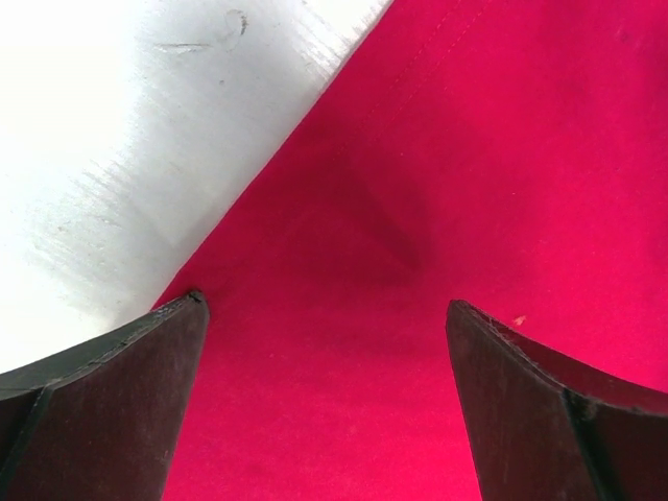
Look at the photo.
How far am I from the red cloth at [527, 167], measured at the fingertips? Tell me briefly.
The gap between the jaw tips and the red cloth at [527, 167] is about 81 mm.
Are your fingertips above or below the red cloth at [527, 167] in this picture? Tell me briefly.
In the picture, the fingertips are below the red cloth at [527, 167].
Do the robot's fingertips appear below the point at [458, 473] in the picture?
No.
